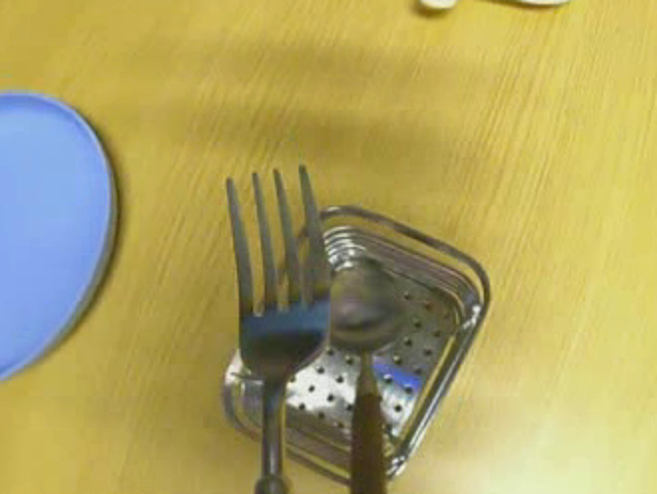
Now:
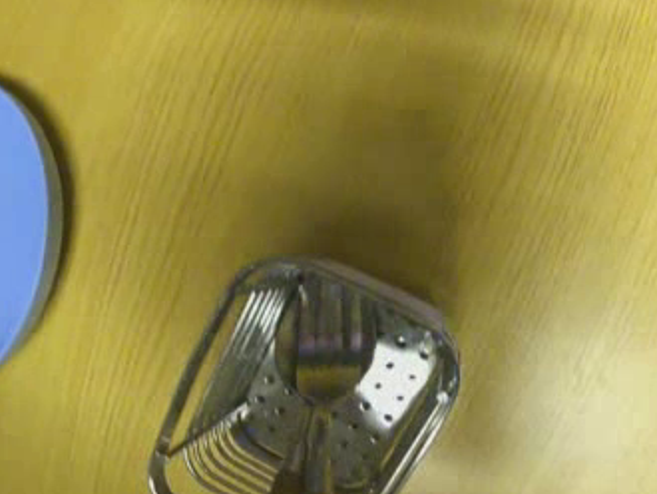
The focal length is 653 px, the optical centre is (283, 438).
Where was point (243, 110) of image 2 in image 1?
[278, 143]
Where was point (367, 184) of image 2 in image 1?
[381, 201]
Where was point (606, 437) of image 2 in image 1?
[593, 407]
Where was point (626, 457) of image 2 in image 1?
[612, 424]
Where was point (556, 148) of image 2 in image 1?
[532, 174]
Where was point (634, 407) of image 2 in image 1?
[613, 380]
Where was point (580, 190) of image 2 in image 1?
[553, 205]
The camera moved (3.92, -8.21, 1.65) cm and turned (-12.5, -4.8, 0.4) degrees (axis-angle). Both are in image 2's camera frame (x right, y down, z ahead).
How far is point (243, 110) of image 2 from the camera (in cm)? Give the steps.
In image 1: (278, 143)
Lens distortion: too large to triangulate
Depth ≈ 26.0 cm
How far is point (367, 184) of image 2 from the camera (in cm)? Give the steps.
In image 1: (381, 201)
Lens distortion: too large to triangulate
Depth ≈ 25.7 cm
